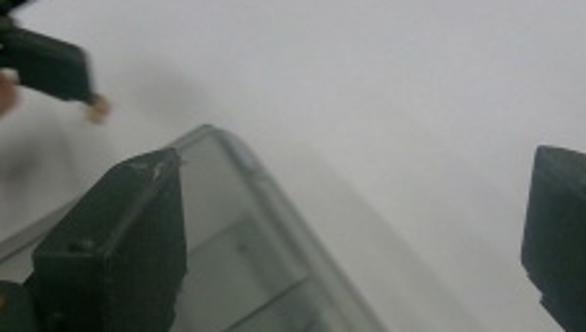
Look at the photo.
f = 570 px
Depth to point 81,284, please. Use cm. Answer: 7.0
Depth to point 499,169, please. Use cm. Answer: 20.2
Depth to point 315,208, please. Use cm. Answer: 21.7
